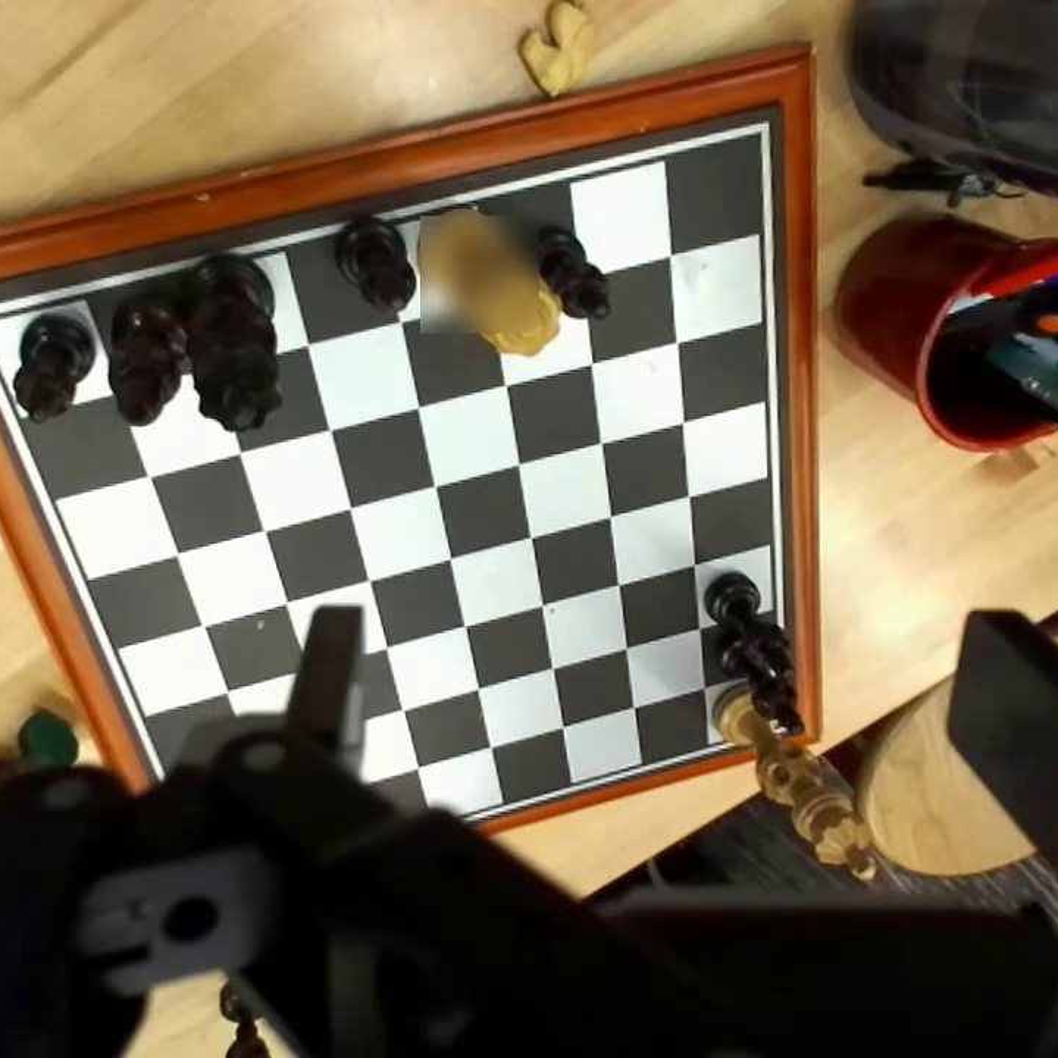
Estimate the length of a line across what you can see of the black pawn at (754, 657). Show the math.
Actual span ≈ 8.0 cm
Endpoints: (734, 573), (773, 731)
Span in pixels = √((773 − 734)² + (731 − 573)²) = 163 px
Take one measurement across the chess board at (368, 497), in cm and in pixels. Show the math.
Actual span ≈ 36.4 cm
Endpoints: (26, 575), (810, 398)
Span in pixels = √((810 − 26)² + (575 − 398)²) = 804 px
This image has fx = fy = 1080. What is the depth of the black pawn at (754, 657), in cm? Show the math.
Distance from the camera = focal length × actual span / span in pixels = 1080 × 8.0 / 163 = 53.0 cm
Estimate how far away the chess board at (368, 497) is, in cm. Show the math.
Distance from the camera = focal length × actual span / span in pixels = 1080 × 36.4 / 804 = 48.9 cm
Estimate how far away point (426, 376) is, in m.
0.458
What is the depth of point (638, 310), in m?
0.466
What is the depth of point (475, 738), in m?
0.553
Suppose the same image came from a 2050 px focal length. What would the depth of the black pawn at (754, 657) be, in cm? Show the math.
Distance from the camera = focal length × actual span / span in pixels = 2050 × 8.0 / 163 = 100.6 cm
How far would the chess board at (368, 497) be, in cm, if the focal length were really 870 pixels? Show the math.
Distance from the camera = focal length × actual span / span in pixels = 870 × 36.4 / 804 = 39.4 cm
